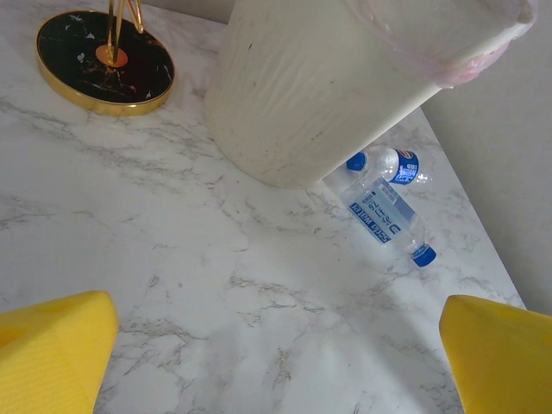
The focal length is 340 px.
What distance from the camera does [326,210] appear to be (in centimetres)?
49.0

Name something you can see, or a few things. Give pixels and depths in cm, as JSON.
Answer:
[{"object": "bin", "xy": [319, 95], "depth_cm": 31.1}, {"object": "tabletop", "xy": [172, 259], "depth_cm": 35.6}]

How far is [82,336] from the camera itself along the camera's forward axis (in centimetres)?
8.1

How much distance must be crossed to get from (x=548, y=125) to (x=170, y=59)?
0.676 metres

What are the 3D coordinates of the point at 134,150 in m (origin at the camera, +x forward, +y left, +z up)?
(0.392, 0.164, 0.064)

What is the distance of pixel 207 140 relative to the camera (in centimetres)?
44.8

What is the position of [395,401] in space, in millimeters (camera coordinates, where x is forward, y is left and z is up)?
(401, -145, -235)

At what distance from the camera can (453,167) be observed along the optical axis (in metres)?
0.752

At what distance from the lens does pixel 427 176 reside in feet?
2.108

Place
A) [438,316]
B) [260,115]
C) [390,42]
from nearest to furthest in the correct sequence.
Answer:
[390,42] < [260,115] < [438,316]

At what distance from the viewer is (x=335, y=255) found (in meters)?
0.461

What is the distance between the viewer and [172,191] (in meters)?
0.391

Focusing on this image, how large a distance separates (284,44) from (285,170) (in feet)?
0.526

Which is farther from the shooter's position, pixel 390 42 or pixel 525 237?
pixel 525 237

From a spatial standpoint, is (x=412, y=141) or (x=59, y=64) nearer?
(x=59, y=64)

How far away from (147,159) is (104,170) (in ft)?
0.160

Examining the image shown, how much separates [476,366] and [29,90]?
457 millimetres

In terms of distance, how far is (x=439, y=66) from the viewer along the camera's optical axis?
25.8 centimetres
